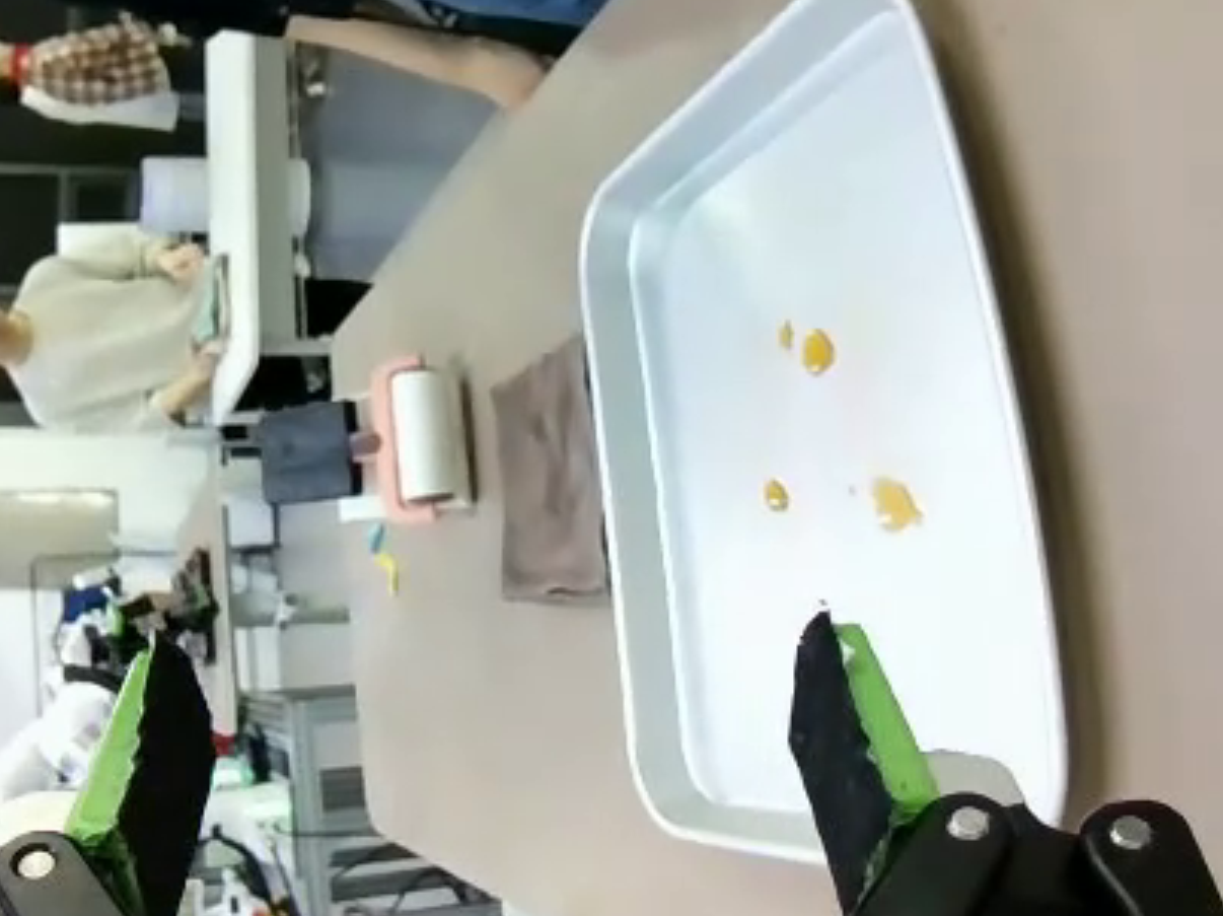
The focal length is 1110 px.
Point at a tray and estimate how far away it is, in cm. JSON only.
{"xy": [801, 199], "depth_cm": 48.3}
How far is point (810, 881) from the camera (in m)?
0.457
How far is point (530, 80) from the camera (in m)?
0.961
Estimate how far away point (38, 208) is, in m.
5.854
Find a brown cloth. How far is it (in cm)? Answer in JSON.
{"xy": [546, 418], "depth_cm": 72.9}
